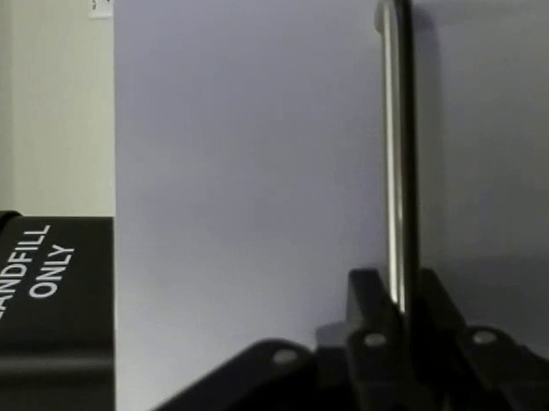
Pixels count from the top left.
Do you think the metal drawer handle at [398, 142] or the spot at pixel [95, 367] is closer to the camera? The metal drawer handle at [398, 142]
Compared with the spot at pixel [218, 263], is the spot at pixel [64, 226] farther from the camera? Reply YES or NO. YES
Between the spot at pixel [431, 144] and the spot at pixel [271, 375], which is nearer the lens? The spot at pixel [271, 375]
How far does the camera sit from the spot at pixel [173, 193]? 17.2 cm
